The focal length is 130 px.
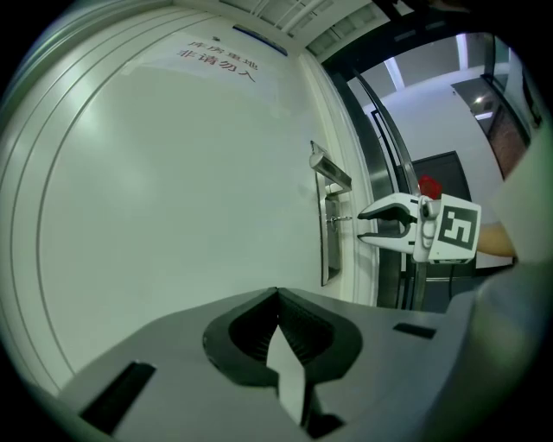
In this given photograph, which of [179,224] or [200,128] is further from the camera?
[200,128]

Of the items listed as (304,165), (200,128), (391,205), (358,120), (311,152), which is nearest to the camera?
(200,128)

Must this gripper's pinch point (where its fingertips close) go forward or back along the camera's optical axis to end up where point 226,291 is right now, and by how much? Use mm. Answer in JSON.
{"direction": "forward", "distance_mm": 30}

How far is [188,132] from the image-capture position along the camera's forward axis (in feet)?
0.433

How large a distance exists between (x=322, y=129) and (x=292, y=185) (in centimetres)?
28.3

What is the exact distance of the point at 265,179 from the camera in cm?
19.6

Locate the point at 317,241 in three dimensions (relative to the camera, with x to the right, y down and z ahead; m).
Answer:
(0.078, 0.039, 0.250)

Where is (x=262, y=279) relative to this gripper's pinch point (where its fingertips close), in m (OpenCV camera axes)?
(-0.030, 0.026, 0.060)

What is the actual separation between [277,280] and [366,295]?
297 mm

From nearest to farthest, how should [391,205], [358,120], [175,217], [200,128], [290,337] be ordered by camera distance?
[290,337]
[175,217]
[200,128]
[391,205]
[358,120]

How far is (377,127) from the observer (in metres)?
1.076

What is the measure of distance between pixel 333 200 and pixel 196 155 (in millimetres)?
278

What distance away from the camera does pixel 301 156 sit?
0.258 meters

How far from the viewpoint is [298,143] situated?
26.1 cm

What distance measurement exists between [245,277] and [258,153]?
7.35 inches

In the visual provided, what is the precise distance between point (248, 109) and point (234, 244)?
0.240m

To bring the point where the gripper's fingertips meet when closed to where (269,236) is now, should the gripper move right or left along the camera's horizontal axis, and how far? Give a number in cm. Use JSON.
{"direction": "left", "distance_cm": 2.1}

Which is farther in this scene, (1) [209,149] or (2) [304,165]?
(2) [304,165]

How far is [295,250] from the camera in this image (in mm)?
212

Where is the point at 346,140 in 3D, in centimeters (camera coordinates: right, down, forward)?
(21.9, -26.3, 35.2)

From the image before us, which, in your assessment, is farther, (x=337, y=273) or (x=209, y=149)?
(x=337, y=273)

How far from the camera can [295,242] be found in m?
0.215

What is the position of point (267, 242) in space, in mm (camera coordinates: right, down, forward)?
(-15, 29, 183)

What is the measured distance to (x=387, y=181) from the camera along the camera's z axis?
1.514 ft

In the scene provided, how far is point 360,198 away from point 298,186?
8.34 inches

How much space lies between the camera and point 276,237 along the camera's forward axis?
193 mm

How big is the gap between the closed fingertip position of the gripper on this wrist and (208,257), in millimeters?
91
